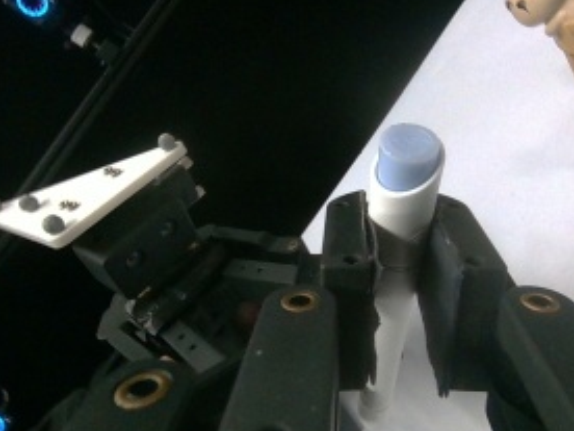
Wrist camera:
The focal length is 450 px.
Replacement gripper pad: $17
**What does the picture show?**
A black robotic gripper holds a white cylindrical object with a light blue end above a white surface.

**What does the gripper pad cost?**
The replacement gripper pad costs $17.

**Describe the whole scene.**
Black gripper jaws grasp an upright white cylinder with a light blue tip. A white plate with round grey balls is on the left against a dark background with a blue glow in the corner. A white surface fills the right side, with part of a tan object at the top right.

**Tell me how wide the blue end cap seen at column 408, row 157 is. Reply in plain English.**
My estimate is 0.012 metres.

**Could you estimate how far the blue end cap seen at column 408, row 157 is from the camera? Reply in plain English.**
I'd estimate 0.081 metres.

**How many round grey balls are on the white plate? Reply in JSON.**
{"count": 3}

